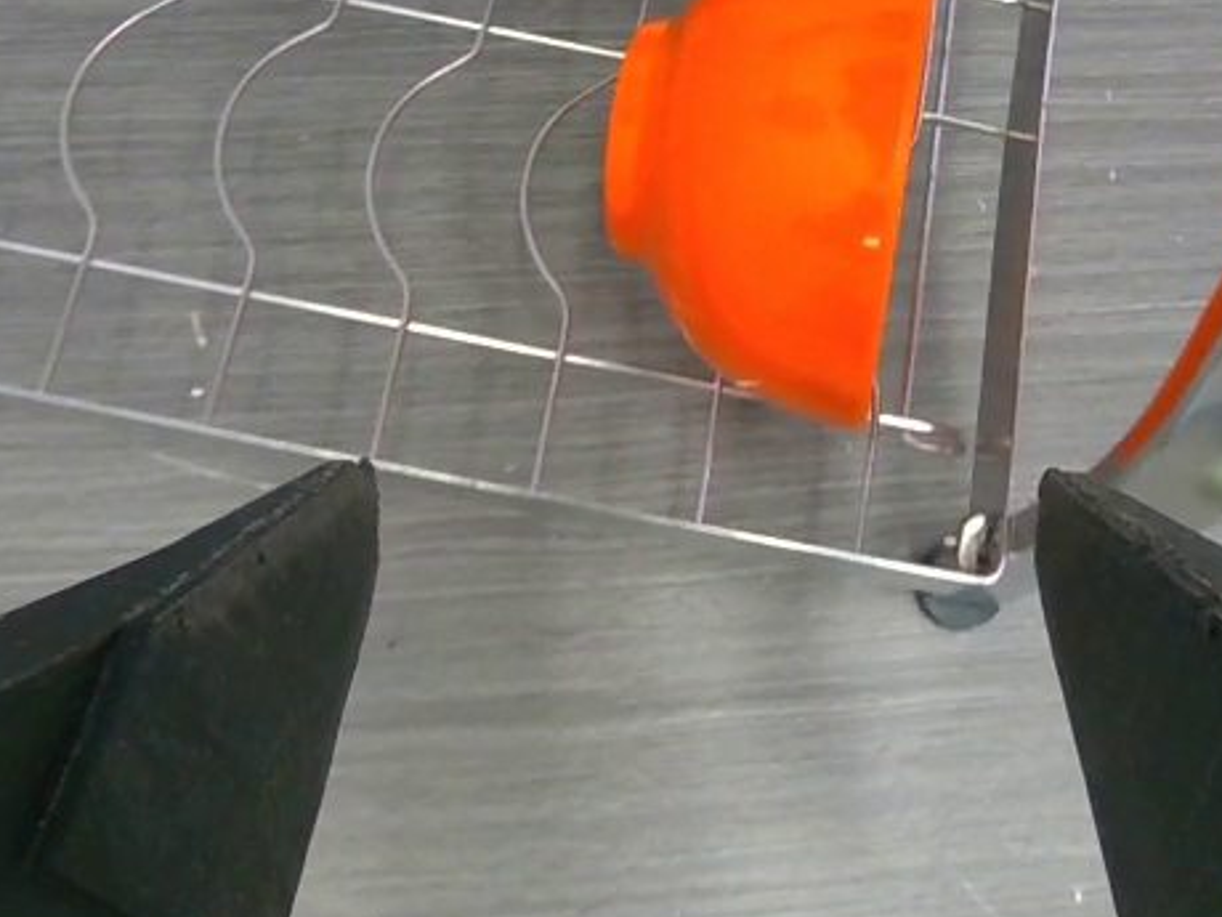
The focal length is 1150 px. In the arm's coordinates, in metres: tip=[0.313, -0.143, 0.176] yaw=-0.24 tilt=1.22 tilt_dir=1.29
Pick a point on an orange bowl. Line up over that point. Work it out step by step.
Orange bowl: pixel (766, 97)
Going straight down, the gripper lands at: (651, 638)
Gap right in the image ≈ 0.014 m
Gap up in the image ≈ 0.082 m
Image right, in the arm's axes = (cos(yaw), sin(yaw)) = (cos(-0.24), sin(-0.24)) = (0.971, -0.238)
Image up, in the arm's axes = (-sin(yaw), cos(yaw)) = (0.238, 0.971)
Move = gap right × image right + gap up × image up = 0.014 × (0.971, -0.238) + 0.082 × (0.238, 0.971) = (0.033, 0.076) m
Goal = tip + move = (0.313, -0.143) + (0.033, 0.076) = (0.346, -0.067) m
Length of the move = √(0.033² + 0.076²) = 0.083 m
Lined up already (within 0.02 m)? 0.083 ≥ 0.02, so no
